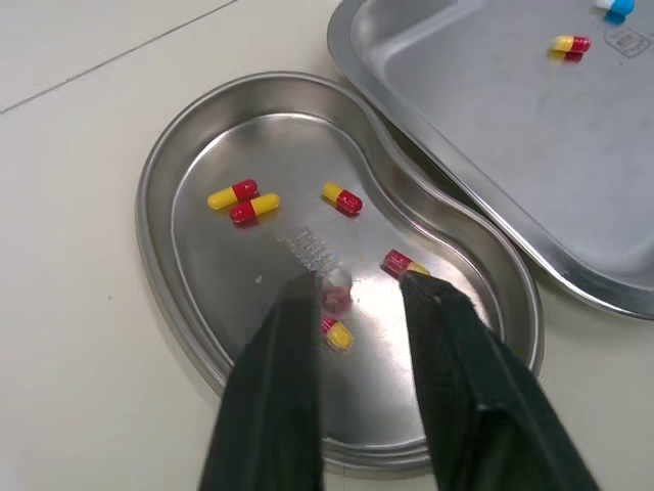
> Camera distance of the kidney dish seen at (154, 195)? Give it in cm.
About 16.9 cm
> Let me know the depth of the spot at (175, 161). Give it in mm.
About 177 mm
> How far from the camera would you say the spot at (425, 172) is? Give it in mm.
About 167 mm
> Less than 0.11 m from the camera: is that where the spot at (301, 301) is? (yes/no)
Yes
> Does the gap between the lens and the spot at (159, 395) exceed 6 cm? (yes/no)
Yes
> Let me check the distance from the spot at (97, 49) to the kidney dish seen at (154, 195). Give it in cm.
About 12.7 cm
